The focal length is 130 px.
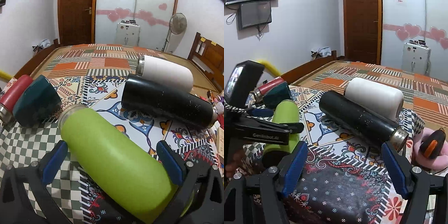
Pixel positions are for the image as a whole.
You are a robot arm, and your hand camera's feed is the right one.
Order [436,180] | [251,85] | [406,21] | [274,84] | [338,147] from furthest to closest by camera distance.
1. [406,21]
2. [274,84]
3. [338,147]
4. [251,85]
5. [436,180]

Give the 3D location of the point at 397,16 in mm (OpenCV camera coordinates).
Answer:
(920, -1462, 1433)

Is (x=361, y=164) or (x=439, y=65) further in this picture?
(x=439, y=65)

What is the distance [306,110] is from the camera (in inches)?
14.61

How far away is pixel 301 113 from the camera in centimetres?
35.6

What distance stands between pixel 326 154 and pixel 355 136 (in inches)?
2.96

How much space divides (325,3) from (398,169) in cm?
271.5

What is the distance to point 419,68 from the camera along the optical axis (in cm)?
139.9

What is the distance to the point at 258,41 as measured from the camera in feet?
3.646

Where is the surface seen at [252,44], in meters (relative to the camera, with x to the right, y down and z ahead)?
(-0.914, -0.723, 1.046)

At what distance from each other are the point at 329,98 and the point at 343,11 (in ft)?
9.664

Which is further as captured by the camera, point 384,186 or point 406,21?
point 406,21

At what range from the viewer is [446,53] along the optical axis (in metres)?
1.291

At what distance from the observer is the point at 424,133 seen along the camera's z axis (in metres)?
0.420

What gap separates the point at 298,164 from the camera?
88 mm

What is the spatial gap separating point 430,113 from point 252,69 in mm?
790

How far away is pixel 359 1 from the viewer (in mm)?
1977
